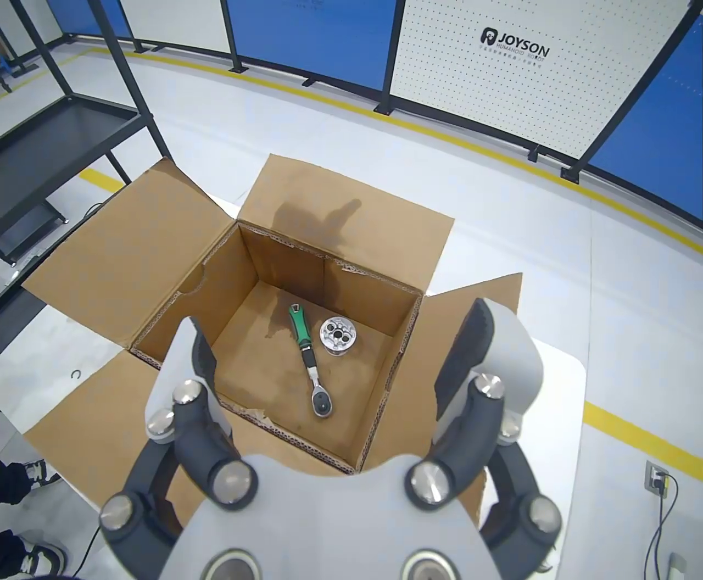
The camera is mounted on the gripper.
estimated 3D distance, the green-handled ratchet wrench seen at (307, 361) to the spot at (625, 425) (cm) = 147.5
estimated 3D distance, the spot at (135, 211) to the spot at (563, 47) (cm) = 223.8
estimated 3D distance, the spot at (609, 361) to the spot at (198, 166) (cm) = 248.9
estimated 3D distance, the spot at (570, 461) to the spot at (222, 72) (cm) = 333.3
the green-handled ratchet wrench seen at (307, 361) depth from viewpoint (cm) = 43.5
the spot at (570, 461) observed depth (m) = 0.394
